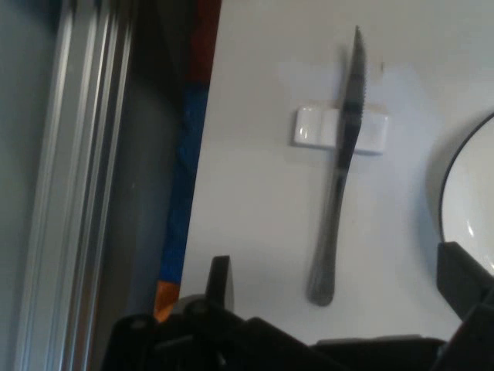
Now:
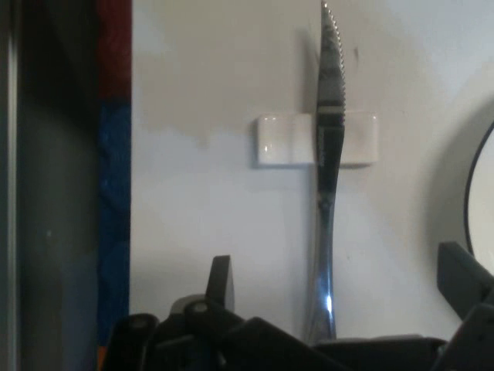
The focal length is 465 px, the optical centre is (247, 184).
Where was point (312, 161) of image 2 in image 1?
[334, 145]
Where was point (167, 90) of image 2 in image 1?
[235, 80]
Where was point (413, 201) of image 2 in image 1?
[409, 186]
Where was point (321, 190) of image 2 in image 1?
[337, 169]
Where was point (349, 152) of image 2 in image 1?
[363, 142]
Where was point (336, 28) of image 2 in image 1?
[367, 46]
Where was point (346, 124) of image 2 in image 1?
[363, 120]
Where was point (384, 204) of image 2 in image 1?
[386, 186]
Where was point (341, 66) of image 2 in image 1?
[366, 75]
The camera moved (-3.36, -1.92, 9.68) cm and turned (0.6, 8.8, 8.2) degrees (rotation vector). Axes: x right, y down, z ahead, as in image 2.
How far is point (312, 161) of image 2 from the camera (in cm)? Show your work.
Match in image 1: (334, 145)
Lens distortion: small
With the camera's turn undone = (334, 145) rotated by (-0.6, -8.8, -8.2) degrees = (256, 144)
Parallax in x = 256 − 312 = -56 px
Pixels from centre = 256 − 247 = 9 px
Depth = (focal length × move right − pixels from centre × move ahead) ÷ parallax = (465 × (-3.36) − 9 × 9.68) ÷ (-56) = (-1562.4 − 87.12) ÷ (-56) = -1649.52 ÷ (-56) = 29.5 cm
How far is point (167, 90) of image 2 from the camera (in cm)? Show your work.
Match in image 1: (235, 80)
Lens distortion: small
With the camera's turn undone = (235, 80) rotated by (-0.6, -8.8, -8.2) degrees = (148, 91)
Parallax in x = 148 − 167 = -19 px
Pixels from centre = 148 − 247 = -99 px
Depth = (focal length × move right − pixels from centre × move ahead) ÷ parallax = (465 × (-3.36) − (-99) × 9.68) ÷ (-19) = (-1562.4 − (-958.32)) ÷ (-19) = -604.08 ÷ (-19) = 31.8 cm
